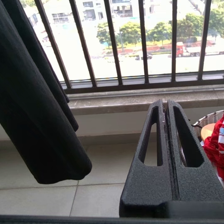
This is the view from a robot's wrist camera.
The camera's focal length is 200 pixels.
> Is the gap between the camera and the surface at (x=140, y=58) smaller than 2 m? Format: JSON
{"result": true}
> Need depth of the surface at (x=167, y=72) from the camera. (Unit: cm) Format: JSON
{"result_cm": 95.7}
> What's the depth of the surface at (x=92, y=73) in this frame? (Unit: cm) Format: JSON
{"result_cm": 96.7}
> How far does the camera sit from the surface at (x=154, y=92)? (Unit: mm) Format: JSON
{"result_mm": 968}
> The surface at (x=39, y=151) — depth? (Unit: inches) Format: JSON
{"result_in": 15.9}
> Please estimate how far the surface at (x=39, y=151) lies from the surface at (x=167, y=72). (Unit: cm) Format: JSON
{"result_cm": 73.3}
